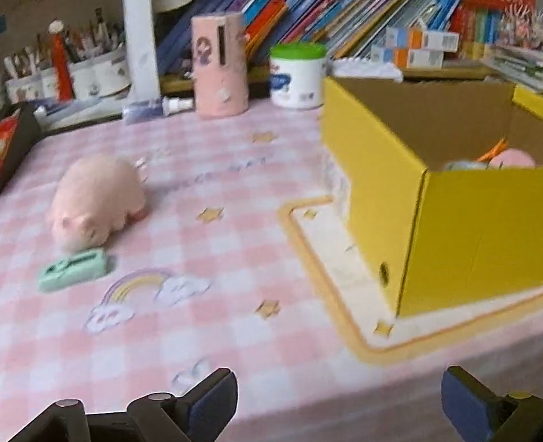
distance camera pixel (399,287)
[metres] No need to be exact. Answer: about 0.28 metres
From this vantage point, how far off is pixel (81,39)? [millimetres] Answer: about 799 millimetres
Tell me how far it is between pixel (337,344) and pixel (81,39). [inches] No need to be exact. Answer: about 33 inches
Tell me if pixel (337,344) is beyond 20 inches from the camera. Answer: no
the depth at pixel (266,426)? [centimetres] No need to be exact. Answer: about 24 centimetres
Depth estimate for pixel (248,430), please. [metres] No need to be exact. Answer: about 0.24 metres
